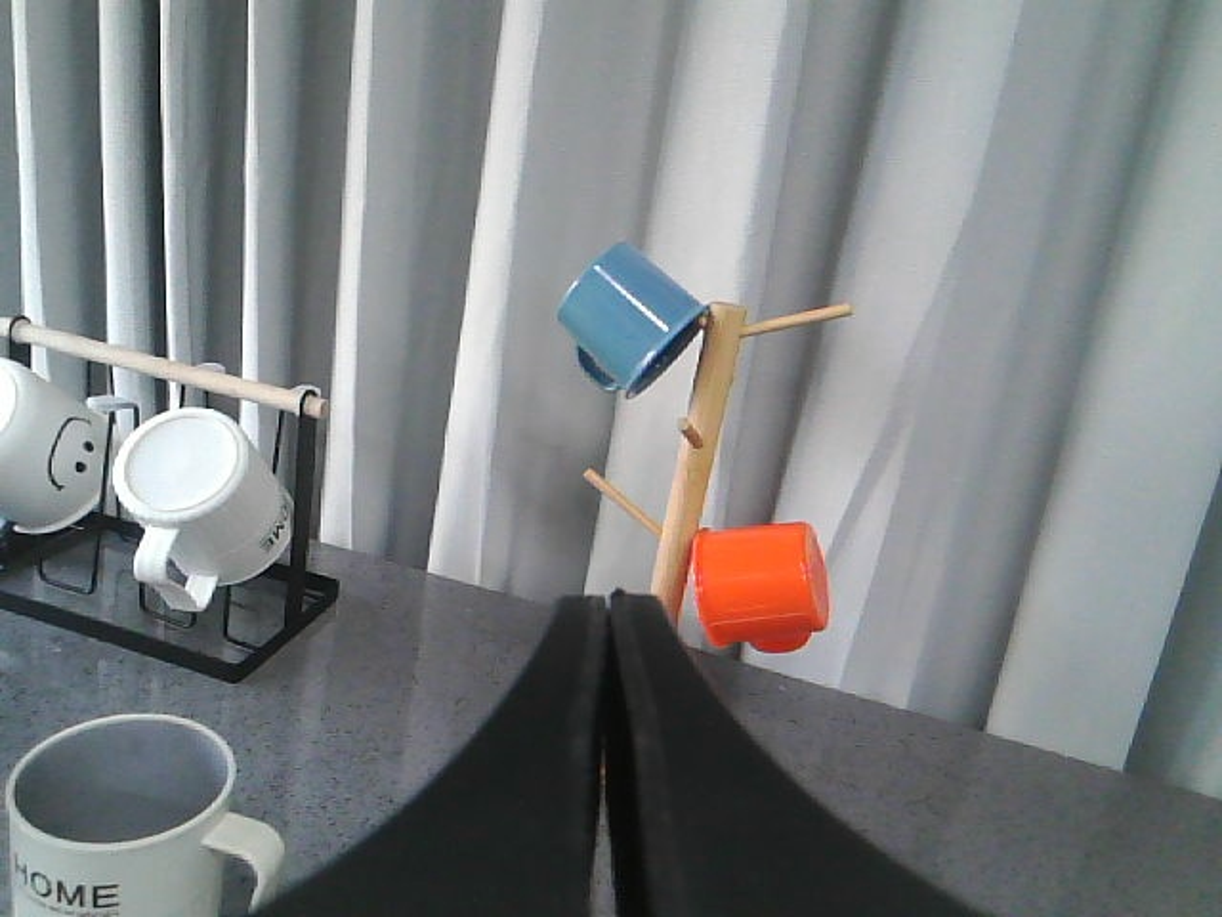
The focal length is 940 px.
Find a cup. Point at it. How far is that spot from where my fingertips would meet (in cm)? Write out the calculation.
Where the fingertips would meet: at (628, 694), depth ≈ 11.7 cm
Cup: at (210, 505), depth ≈ 54.3 cm
Ahead = object depth − fingertip depth = 54.3 − 11.7 = 42.6 cm
Right of the fingertips ≈ -22.9 cm
Down from the fingertips ≈ 0.8 cm
Distance = √(ahead² + right² + down²) = √(42.6² + (-22.9)² + 0.8²) = 48.4 cm
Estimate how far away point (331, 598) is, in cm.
71.3
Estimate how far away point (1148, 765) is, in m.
0.683
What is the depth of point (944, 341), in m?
0.616
